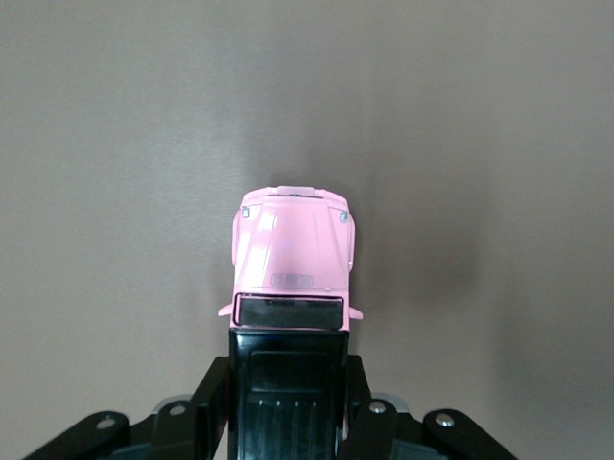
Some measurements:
From the camera, how far is the point at (31, 125), in centimeters? Format: JSON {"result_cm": 19.0}
please estimate depth for the point at (598, 42)
Answer in centimeters. Format: JSON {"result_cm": 19.8}
how far apart the point at (275, 384) and the point at (244, 24)
Answer in centimeters. Format: JSON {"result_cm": 17.3}
How much distance separates the camera from the point at (244, 24), in centimeters? Format: JSON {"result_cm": 19.0}
Between the point at (361, 327) and the point at (598, 42), how far is it, in centimeters? Format: JSON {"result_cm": 20.0}
What's the distance between the point at (31, 125) and the point at (76, 34), in centimeters? Format: JSON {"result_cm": 5.2}
What depth does the camera see the point at (76, 34) at, in centimeters? Format: JSON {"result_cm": 18.7}
From the camera, how far is the point at (361, 327), in centimeters? Format: JSON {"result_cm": 20.7}
